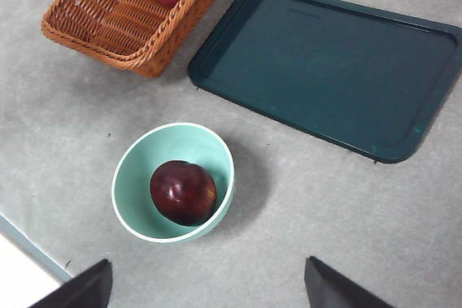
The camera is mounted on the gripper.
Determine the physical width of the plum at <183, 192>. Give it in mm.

63 mm

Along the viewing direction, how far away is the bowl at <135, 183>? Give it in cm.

36.7 cm

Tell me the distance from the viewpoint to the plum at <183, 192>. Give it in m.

0.327 m

